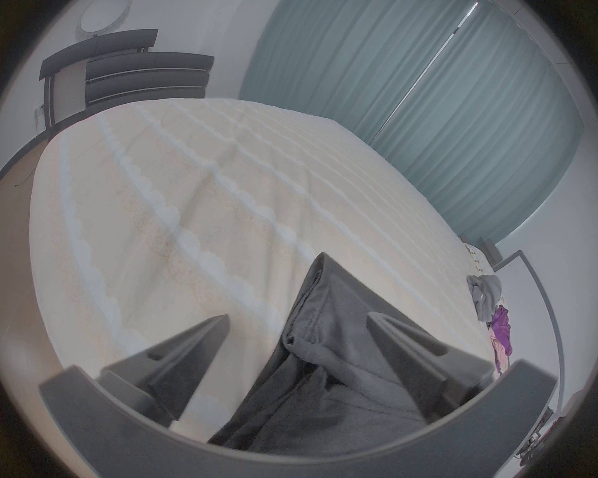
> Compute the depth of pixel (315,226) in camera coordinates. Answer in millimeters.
around 191 millimeters
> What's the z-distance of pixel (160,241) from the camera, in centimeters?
around 9.9 centimeters
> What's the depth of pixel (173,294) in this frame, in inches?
around 3.4 inches
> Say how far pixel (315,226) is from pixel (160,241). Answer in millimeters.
around 156 millimeters
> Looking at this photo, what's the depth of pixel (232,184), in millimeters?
around 166 millimeters
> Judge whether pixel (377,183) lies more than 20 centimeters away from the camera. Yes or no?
yes
